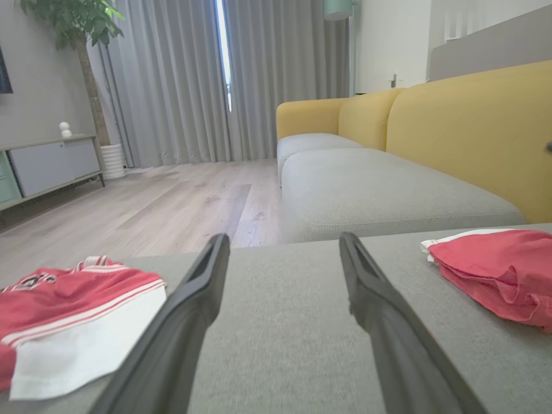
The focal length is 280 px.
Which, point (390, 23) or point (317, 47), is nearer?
point (390, 23)

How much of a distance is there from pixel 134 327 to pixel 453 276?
34.6 centimetres

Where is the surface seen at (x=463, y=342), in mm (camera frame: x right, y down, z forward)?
(160, 116, 226)

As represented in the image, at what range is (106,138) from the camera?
9.847 feet

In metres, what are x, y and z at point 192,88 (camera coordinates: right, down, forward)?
(-1.008, -1.435, 3.483)

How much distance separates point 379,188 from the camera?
2.491 ft

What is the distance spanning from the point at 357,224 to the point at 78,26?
3.331 meters

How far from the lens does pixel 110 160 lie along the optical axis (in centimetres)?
293.9

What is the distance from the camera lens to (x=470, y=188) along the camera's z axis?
73.0cm

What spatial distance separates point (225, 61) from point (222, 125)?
0.731 metres

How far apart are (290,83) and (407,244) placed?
3.425 meters

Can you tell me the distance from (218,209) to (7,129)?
5.879 feet

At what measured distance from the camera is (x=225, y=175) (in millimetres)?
2848

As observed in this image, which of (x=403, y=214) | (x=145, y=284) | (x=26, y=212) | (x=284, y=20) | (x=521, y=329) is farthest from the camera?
(x=284, y=20)

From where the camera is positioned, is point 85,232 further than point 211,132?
No

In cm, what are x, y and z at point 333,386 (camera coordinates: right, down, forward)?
(4.4, 13.6, 20.3)

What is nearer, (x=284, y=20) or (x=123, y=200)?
(x=123, y=200)

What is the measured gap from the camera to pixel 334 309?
0.282 m

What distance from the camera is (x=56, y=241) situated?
1533 mm

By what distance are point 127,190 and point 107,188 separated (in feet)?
0.851

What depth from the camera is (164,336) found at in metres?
0.066

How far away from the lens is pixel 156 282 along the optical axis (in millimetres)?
360

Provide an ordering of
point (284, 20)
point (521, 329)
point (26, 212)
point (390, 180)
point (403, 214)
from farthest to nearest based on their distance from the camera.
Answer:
point (284, 20) > point (26, 212) > point (390, 180) > point (403, 214) > point (521, 329)
